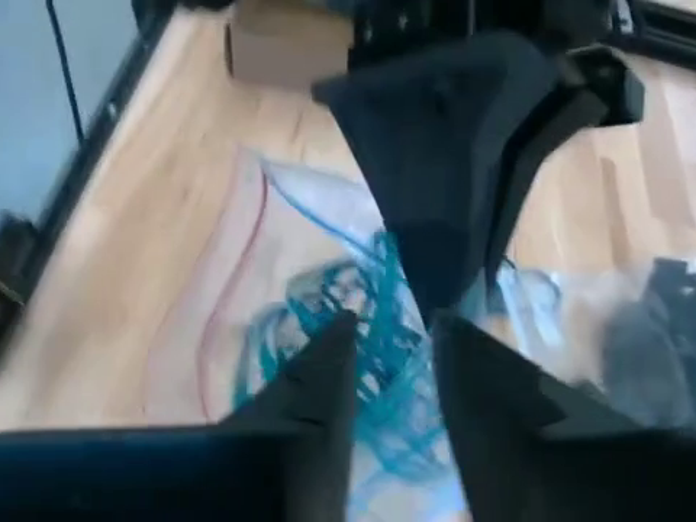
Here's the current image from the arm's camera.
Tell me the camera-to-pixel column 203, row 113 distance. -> 37.5 cm.
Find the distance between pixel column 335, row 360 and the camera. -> 7.9 cm.
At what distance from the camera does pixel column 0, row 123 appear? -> 118.0 cm.
